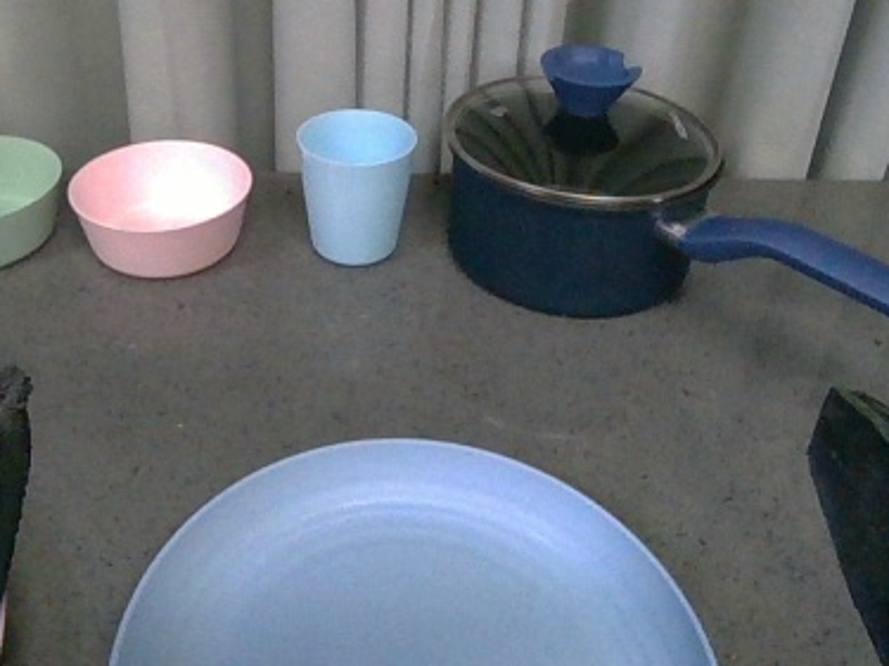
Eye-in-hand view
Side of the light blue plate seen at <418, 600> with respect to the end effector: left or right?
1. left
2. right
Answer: 2.
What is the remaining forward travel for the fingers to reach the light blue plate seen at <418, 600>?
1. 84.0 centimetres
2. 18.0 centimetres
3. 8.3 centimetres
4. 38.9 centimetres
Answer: 2.
